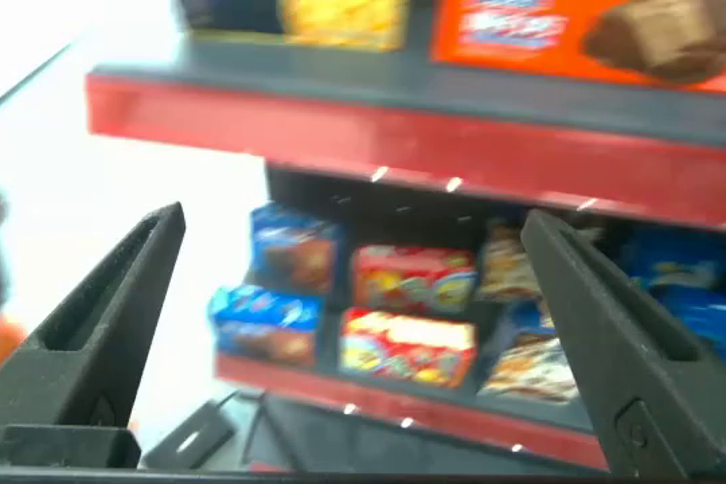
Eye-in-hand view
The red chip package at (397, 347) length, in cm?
15.1

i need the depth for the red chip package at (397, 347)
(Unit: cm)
51.1

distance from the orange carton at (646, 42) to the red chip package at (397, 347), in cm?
36.4

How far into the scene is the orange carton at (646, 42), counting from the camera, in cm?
24.1

